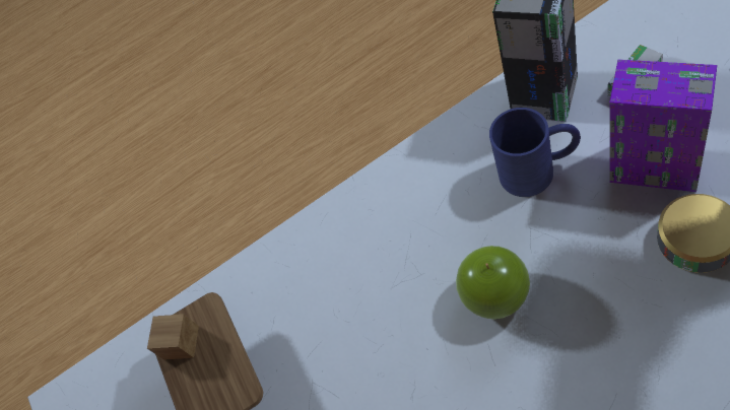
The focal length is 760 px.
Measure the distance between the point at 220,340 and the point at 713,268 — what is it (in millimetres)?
558

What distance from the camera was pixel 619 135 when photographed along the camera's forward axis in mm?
833

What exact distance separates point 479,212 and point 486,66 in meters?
0.982

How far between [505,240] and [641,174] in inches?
6.91

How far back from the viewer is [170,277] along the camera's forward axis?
70.93 inches

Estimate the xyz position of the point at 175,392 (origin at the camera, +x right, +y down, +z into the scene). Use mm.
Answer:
(-216, 213, 872)

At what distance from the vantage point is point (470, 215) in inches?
37.53

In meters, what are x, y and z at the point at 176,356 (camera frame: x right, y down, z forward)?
(-0.219, 0.176, 0.886)

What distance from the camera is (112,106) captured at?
7.034 ft

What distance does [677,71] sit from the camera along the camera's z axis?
785mm

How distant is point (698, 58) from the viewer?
3.204 feet

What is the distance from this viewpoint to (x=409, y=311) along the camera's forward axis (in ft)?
2.992

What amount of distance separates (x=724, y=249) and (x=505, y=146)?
0.914 feet

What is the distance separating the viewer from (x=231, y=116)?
2.003 m

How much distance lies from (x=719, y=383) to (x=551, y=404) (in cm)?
17.0

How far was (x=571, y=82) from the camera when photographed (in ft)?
3.175

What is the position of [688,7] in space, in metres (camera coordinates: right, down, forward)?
(0.435, -0.265, 1.019)
